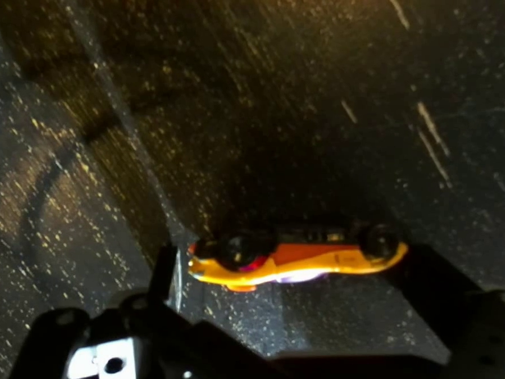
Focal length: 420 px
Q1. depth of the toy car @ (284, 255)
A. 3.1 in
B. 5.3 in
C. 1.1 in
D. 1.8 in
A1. B

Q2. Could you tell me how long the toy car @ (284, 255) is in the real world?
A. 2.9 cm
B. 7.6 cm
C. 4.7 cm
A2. B

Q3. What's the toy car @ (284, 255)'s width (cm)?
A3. 1.8 cm

